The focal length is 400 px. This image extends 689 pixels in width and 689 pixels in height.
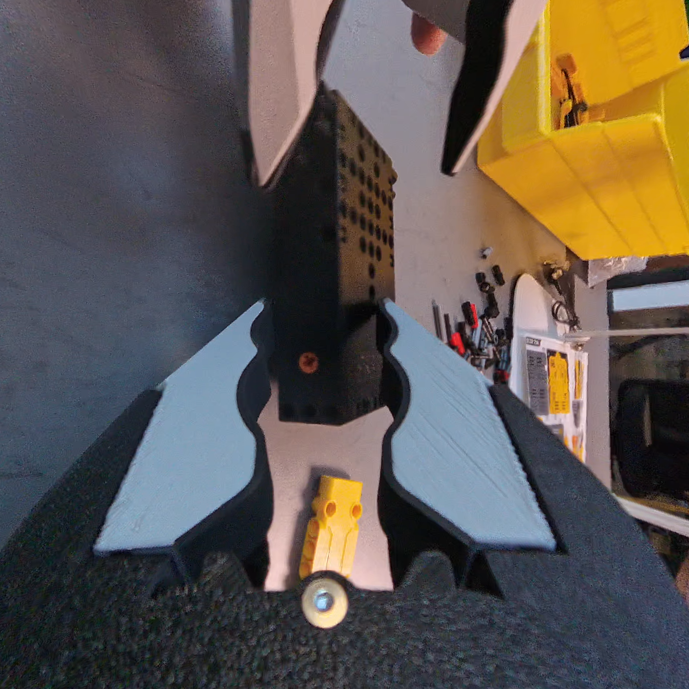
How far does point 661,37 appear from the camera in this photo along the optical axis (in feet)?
1.321

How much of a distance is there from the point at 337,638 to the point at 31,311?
105mm

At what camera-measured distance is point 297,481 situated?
0.161 meters

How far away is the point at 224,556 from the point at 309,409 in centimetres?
7.5

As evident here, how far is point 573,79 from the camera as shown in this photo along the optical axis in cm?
41.8

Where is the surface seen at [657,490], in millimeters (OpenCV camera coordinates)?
(1466, 692, 1966)

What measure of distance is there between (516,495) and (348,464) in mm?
119

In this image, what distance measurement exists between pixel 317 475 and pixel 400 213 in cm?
14.3

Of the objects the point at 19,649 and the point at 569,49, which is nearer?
the point at 19,649

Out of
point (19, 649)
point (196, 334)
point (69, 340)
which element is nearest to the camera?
point (19, 649)

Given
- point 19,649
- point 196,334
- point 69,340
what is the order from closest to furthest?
1. point 19,649
2. point 69,340
3. point 196,334

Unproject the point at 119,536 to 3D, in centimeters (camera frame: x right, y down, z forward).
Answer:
(-3.6, 3.0, 6.1)

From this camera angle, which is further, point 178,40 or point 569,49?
point 569,49

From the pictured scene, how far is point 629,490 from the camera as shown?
193.4 centimetres

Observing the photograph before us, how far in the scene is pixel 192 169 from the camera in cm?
13.4

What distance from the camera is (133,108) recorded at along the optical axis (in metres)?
0.121

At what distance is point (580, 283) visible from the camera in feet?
1.568

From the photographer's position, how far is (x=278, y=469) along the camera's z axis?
0.155 metres

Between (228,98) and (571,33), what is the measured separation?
1.351ft

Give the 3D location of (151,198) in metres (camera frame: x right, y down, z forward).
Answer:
(-0.061, -0.046, 0.124)

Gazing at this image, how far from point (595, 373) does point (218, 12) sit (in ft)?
1.738

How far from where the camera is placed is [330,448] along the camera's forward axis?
17.6 centimetres
